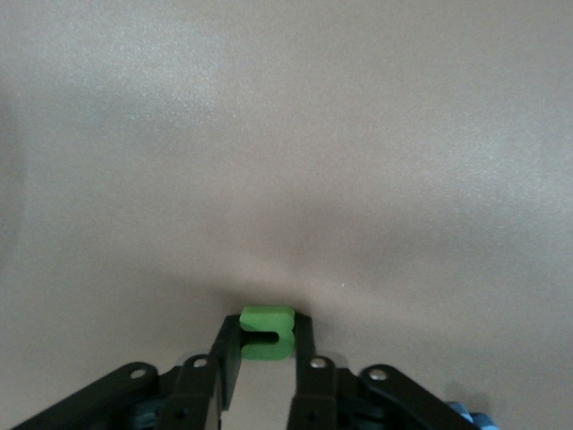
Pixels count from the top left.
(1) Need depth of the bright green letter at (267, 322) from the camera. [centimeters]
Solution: Estimated at 14.7 centimeters.
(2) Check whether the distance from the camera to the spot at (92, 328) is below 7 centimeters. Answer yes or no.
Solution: No.
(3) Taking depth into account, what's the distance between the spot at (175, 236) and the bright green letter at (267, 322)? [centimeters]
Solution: 5.4 centimeters
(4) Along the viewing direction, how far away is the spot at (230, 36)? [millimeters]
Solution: It's roughly 134 millimeters from the lens.
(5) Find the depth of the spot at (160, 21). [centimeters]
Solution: Around 13.5 centimeters.
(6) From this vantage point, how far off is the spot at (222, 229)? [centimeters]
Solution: It's about 14.9 centimeters away.
